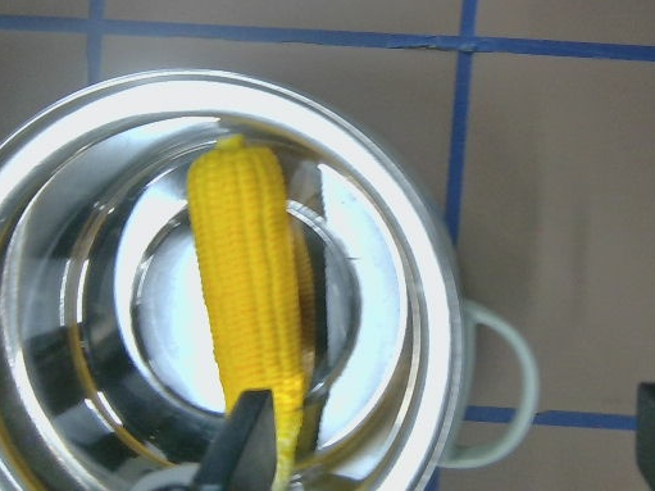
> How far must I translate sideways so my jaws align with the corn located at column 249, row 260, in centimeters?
Left 10 cm.
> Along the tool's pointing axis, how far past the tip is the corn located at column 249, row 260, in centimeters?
15 cm.
